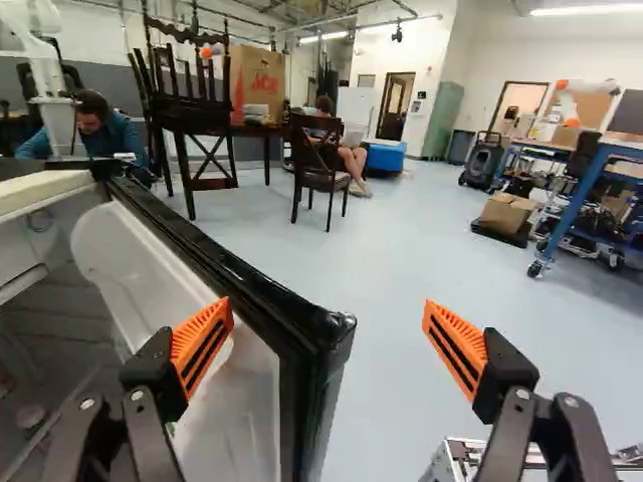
Checking the cardboard box located at (258, 84) against the floor located at (402, 282), the farther from the camera turns out to be the cardboard box.
The surface at (454, 181) has a depth from the camera of 4.7 m.
Judging by eye, the worktop located at (263, 130) is 2.2 m from the camera.
The depth of the surface at (593, 264) is 2.2 m.
The image puts the surface at (531, 321) at a depth of 1.4 m.
Comparing the surface at (204, 224) with the surface at (549, 230), the nearer to the camera is the surface at (204, 224).
